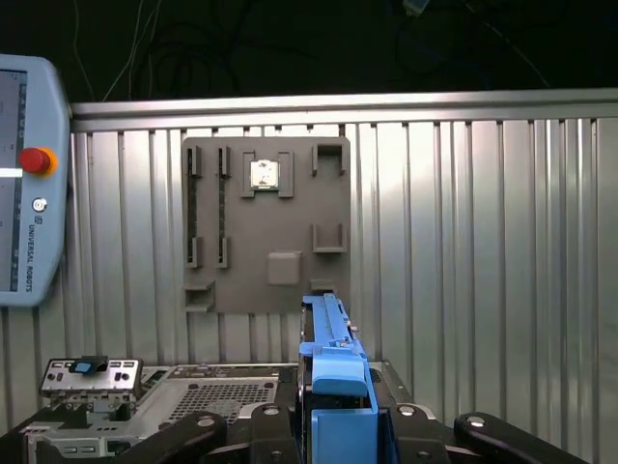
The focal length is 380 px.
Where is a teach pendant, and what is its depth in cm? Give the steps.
Pixel: (29, 185)
Endpoints: (35, 57), (35, 305)
Span in the image = 305 − 57 = 248 px
True span ≈ 29.3 cm
Depth = focal length × true span / span in the image = 380 × 29.3 / 248 = 44.9 cm
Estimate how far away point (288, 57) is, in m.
1.302
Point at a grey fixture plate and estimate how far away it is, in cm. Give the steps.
Pixel: (266, 222)
Endpoints: (265, 136), (268, 312)
Span in the image = √((268 − 265)² + (312 − 136)²) = 176 px
True span ≈ 21.8 cm
Depth = focal length × true span / span in the image = 380 × 21.8 / 176 = 47.1 cm
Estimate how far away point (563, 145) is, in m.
0.482
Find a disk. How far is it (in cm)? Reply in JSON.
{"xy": [333, 371], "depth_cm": 12.7}
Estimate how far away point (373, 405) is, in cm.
12.3
